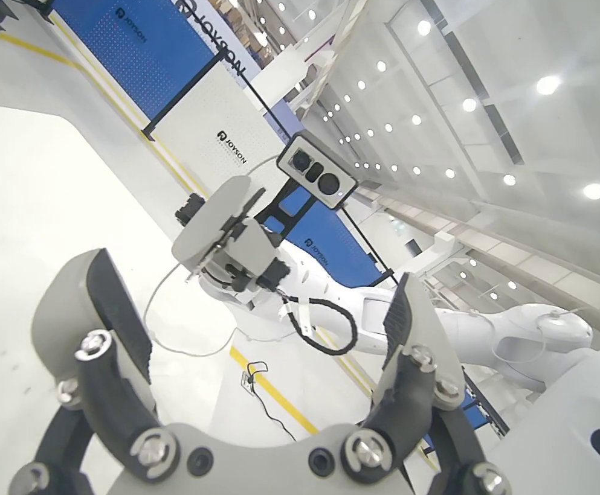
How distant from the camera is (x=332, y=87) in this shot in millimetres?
7545

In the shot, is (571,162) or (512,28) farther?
(571,162)

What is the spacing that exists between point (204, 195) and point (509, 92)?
503.5 centimetres

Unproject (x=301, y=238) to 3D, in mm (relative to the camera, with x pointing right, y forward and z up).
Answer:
(17, 3261, 96)

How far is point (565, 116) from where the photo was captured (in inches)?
169.62

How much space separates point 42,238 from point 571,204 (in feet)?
22.260

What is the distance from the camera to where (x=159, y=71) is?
254.3cm

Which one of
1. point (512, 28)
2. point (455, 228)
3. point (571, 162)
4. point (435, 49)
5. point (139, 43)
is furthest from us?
point (455, 228)

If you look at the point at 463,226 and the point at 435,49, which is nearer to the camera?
the point at 435,49

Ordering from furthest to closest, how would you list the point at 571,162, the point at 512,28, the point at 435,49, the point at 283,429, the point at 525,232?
the point at 525,232
the point at 435,49
the point at 571,162
the point at 512,28
the point at 283,429

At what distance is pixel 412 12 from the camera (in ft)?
17.225

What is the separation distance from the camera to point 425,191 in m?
7.616

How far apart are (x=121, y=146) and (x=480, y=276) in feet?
22.661

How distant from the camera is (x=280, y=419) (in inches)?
71.93

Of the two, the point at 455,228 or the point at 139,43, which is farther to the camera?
the point at 455,228

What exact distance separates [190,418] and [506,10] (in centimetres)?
582.5

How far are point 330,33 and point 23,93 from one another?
658.1cm

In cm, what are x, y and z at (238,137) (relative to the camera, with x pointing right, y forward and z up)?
(-60.3, 286.0, 109.2)

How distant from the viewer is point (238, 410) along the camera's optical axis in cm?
149.8

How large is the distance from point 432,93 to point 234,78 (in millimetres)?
5013

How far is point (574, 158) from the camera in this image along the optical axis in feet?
14.975

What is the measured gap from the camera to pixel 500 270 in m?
6.090

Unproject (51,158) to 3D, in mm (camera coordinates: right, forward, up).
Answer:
(-415, 434, 152)
